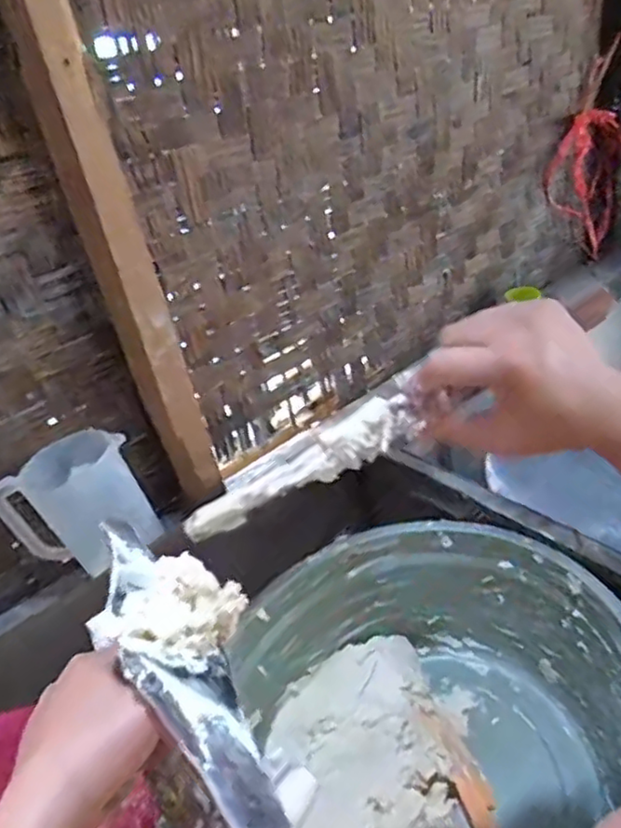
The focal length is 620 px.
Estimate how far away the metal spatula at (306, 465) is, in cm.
34.8
